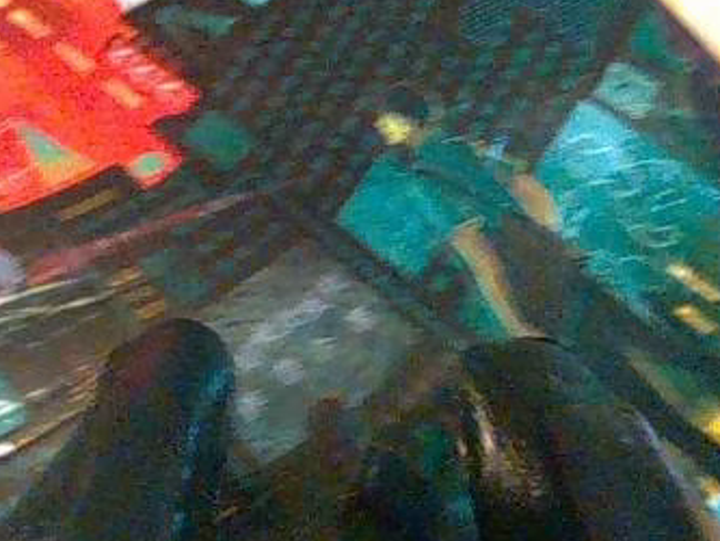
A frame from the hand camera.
camera range to pixel (107, 249): 109 mm
distance from camera to pixel (405, 141): 123 mm
pixel (275, 522)-pixel (532, 31) closer to camera: pixel (275, 522)
depth of pixel (494, 124): 128 mm
